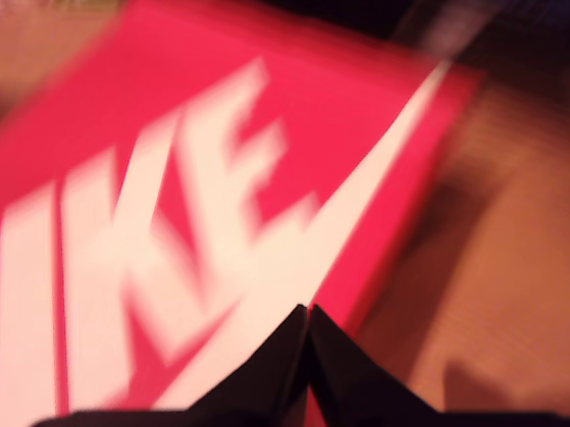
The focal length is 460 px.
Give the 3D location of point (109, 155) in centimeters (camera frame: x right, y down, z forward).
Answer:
(-8.9, -2.9, 23.9)

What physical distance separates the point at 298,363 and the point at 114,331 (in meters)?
0.122

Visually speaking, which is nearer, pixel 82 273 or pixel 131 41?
pixel 82 273

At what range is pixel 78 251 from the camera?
0.712 ft

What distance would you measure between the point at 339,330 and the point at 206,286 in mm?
98

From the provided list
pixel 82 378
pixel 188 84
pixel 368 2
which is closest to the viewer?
pixel 82 378

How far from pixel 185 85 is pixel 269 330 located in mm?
143

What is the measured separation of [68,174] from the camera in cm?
23.8

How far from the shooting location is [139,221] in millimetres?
218

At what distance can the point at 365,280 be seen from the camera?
188 mm

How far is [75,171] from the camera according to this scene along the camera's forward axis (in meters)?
0.238

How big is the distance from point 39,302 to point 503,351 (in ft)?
0.814

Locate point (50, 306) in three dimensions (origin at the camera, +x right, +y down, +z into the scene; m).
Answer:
(-0.102, 0.041, 0.207)

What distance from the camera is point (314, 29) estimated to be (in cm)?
41.9

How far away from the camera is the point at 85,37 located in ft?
1.550

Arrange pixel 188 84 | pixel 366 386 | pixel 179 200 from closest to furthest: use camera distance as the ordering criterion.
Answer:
pixel 366 386 → pixel 179 200 → pixel 188 84

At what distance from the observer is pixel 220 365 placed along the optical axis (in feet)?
0.595

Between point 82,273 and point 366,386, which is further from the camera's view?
point 82,273

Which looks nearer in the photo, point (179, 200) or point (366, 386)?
point (366, 386)

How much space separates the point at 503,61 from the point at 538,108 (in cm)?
5.4

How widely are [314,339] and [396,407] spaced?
0.032 meters

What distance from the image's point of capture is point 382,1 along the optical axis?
16.46 inches

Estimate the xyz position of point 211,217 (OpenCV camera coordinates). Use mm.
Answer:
(-33, 2, 213)
